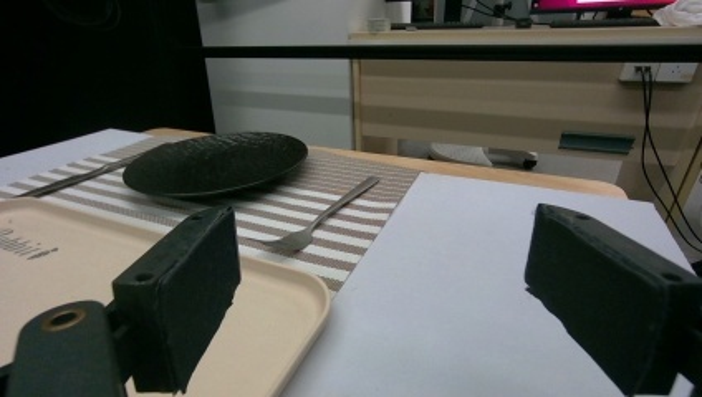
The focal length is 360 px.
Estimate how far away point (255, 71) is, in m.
1.61
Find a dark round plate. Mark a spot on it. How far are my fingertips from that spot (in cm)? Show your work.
Where the fingertips would meet: at (378, 219), depth ~ 11.2 cm
Dark round plate: at (212, 164), depth ~ 44.8 cm
Forward = object depth - fingertip depth = 44.8 - 11.2 = 33.6 cm
Right of the fingertips ~ -18.0 cm
Down from the fingertips ~ -4.8 cm
Total distance = sqrt(forward**2 + right**2 + down**2) = sqrt(33.6**2 + (-18.0)**2 + (-4.8)**2) = 38.4 cm
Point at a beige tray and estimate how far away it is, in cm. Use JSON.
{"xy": [68, 250], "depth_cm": 29.4}
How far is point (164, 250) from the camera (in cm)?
7.5
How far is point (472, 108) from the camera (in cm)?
136.0
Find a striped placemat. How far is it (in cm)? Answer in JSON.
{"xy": [277, 207], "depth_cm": 35.7}
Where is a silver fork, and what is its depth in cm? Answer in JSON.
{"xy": [293, 242], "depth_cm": 29.9}
